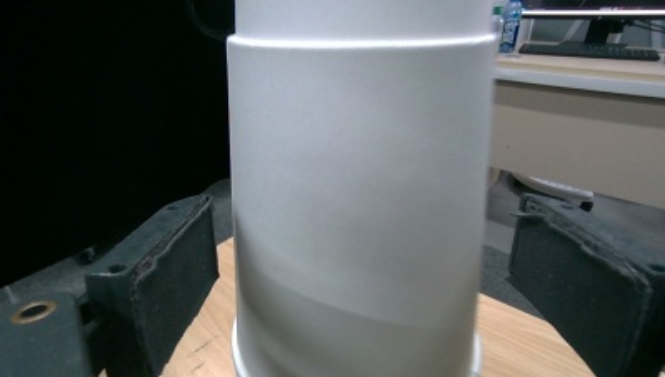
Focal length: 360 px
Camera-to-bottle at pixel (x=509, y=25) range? 4.4 ft.
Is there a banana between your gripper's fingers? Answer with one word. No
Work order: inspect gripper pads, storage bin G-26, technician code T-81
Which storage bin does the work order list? Bin G-26
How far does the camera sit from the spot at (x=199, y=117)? 5.4 ft.
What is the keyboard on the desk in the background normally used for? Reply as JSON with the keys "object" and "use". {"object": "keyboard", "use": "typing text and commands into a computer"}
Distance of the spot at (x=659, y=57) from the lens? 3.9 ft.
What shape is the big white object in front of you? It is roughly cylindrical.
